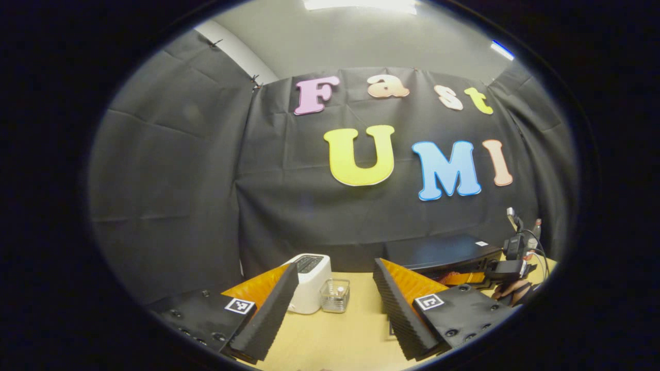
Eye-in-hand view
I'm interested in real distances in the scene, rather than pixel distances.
straight-line distance the spot at (311,201) to the spot at (267,140):
46.5 cm.
real distance the spot at (398,174) to the spot at (318,304):
67.7 cm.
the spot at (202,174) observed depth:
58.5 cm.
distance the spot at (407,183) to the spot at (244,278):
105.7 cm.
farther object (the spot at (318,304) | the spot at (267,140)):
The spot at (267,140).
the spot at (407,183) depth estimate:
69.7 cm.
distance camera to the spot at (244,278):
73.5 cm.
the spot at (398,174) depth:
71.1 cm.
